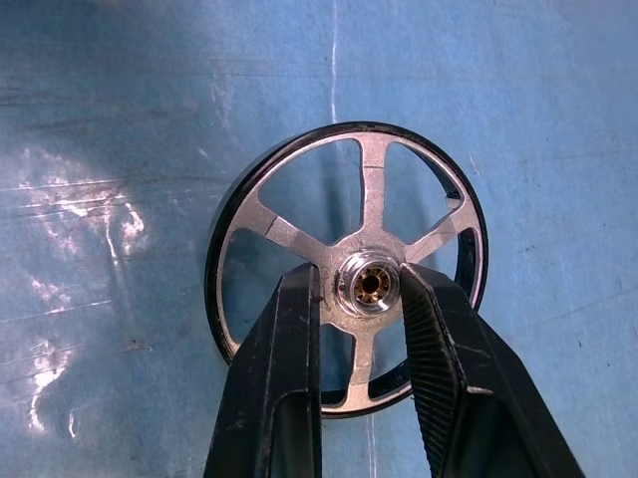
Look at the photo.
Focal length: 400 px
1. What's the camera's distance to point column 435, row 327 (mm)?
73 mm
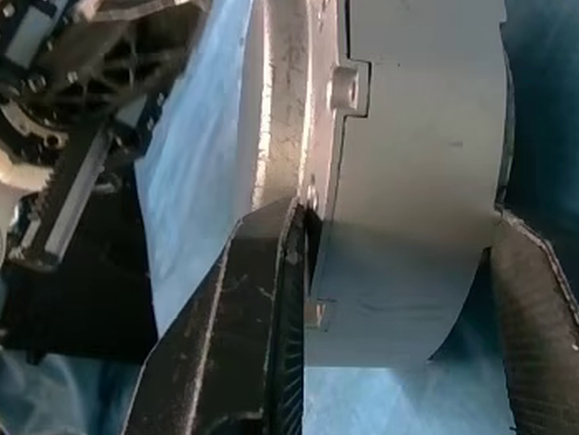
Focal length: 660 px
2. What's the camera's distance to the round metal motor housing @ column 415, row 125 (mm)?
87 mm
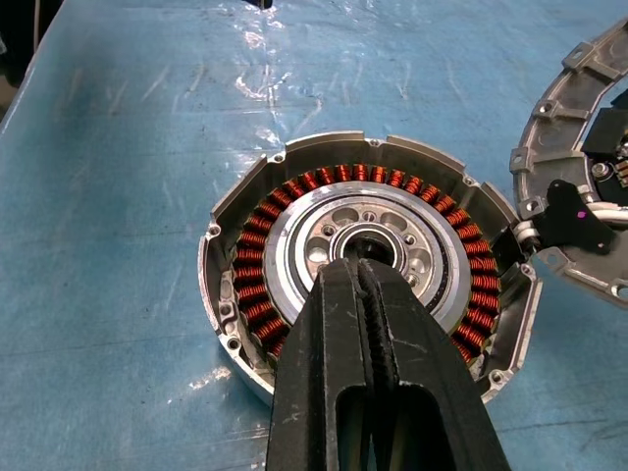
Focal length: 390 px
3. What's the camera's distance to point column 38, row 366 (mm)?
114 mm
